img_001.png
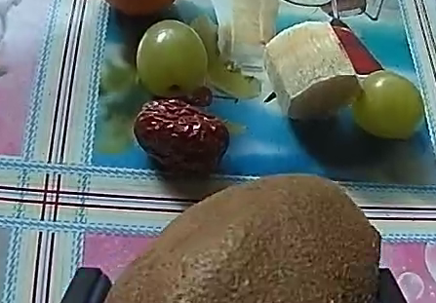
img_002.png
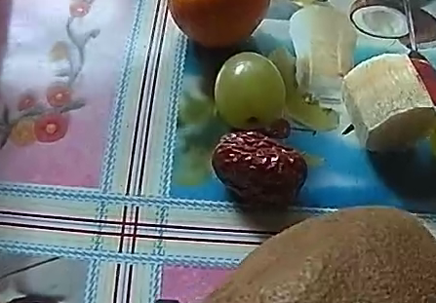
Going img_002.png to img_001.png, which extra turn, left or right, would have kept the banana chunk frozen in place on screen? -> Left.
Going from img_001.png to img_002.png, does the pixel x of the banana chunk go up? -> Yes.
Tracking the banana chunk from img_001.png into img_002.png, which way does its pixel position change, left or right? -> Right.
